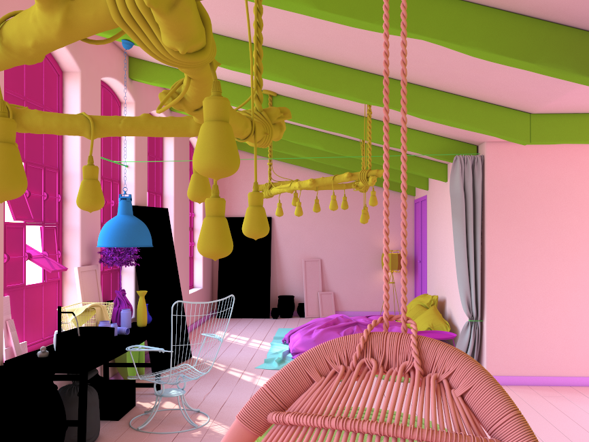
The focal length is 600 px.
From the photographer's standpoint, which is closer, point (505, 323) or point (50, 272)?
point (50, 272)

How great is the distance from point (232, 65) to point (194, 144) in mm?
6733

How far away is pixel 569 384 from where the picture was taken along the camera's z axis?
281 inches

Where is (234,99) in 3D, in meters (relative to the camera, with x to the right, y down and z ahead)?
(-0.77, -1.57, 7.80)

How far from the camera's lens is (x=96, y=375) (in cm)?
588

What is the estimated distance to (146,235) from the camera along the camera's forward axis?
227 inches

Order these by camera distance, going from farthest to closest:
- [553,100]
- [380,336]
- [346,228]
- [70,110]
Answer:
[346,228]
[70,110]
[553,100]
[380,336]

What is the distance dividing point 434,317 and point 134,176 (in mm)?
4823

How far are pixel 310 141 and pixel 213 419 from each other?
5.15 metres

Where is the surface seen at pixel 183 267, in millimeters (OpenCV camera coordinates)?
(-1985, 827, 10780)

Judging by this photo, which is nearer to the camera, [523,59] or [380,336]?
[380,336]

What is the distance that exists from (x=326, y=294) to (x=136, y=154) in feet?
20.7

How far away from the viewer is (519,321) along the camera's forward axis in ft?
23.7

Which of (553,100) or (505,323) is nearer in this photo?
(553,100)

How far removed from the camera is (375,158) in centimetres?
967

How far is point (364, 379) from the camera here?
1.20 m

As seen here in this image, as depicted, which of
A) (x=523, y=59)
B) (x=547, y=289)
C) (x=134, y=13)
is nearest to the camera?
(x=134, y=13)

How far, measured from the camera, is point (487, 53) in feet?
11.9

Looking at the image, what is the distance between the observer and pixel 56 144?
20.6 feet

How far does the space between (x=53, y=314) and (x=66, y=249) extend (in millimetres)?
687

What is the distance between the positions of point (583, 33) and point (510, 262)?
160 inches

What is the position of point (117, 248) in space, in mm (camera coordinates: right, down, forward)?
(-1917, 303, 6542)

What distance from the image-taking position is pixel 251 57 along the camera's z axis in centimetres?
224
